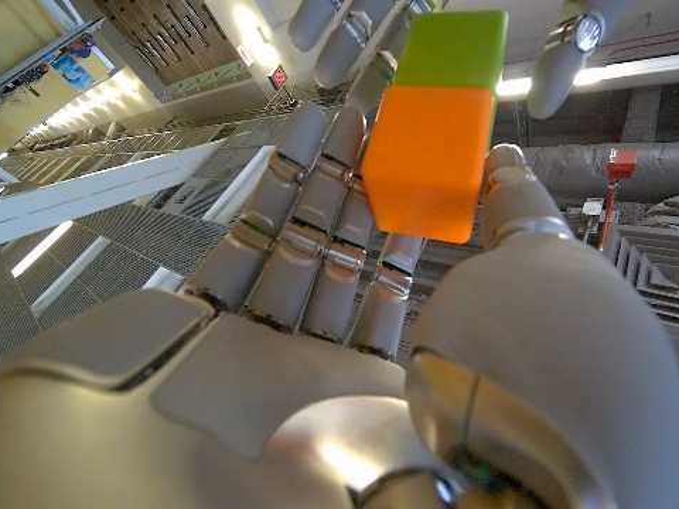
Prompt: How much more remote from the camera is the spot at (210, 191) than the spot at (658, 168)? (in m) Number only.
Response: 2.35

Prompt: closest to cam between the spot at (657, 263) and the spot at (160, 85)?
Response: spot at (657, 263)

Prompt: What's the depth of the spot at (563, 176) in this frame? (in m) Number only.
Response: 2.16

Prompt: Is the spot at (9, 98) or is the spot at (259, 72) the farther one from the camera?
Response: spot at (259, 72)

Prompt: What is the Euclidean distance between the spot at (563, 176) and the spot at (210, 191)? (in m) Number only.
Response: 3.83

